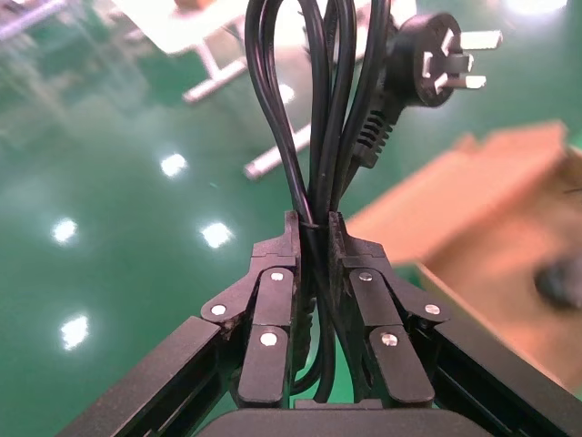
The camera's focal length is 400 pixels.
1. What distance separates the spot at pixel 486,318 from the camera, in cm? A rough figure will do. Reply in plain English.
The camera sees the spot at pixel 486,318 at a depth of 42 cm.
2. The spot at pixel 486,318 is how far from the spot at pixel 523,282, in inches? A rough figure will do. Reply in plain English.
The distance separating the spot at pixel 523,282 and the spot at pixel 486,318 is roughly 2 in.
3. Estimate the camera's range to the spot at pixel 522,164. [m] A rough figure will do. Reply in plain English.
The camera sees the spot at pixel 522,164 at a depth of 0.47 m.
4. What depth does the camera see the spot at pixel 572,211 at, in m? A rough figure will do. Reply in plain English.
The distance between the lens and the spot at pixel 572,211 is 0.46 m.
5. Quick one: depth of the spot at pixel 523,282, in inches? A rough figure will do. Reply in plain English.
The range from the camera to the spot at pixel 523,282 is 17 in.
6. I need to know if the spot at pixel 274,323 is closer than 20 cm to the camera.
yes
